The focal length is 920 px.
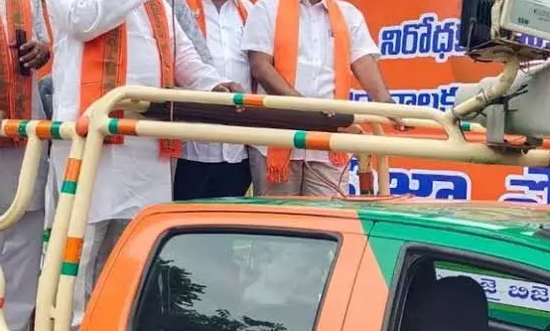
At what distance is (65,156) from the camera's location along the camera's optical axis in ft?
11.2

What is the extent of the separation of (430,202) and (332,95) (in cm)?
207

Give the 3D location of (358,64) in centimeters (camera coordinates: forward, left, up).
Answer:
(459, -42, 51)

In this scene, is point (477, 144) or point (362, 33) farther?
point (362, 33)

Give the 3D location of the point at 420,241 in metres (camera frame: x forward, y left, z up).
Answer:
(1.95, -0.31, -0.16)

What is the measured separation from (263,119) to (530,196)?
1.79m

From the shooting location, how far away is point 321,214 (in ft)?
7.18

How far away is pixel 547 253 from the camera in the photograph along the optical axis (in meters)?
1.78

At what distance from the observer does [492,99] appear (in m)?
2.05

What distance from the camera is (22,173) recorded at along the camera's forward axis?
9.26ft

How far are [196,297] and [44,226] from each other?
1.54m

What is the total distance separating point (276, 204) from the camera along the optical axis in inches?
95.0

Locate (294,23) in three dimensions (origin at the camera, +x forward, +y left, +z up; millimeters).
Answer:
(4367, -94, 674)

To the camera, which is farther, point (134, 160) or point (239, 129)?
point (134, 160)

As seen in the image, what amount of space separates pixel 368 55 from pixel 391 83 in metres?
0.63

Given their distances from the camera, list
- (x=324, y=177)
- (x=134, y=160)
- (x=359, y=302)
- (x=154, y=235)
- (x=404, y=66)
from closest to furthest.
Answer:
(x=359, y=302) → (x=154, y=235) → (x=134, y=160) → (x=324, y=177) → (x=404, y=66)

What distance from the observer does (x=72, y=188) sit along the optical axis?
8.66ft

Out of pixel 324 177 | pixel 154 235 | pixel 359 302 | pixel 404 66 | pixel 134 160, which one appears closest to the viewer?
pixel 359 302

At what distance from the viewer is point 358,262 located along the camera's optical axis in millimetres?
2017

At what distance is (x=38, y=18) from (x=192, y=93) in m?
1.75

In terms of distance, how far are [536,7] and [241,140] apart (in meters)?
0.93

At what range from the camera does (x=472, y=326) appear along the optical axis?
2.12 meters

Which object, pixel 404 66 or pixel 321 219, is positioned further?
pixel 404 66
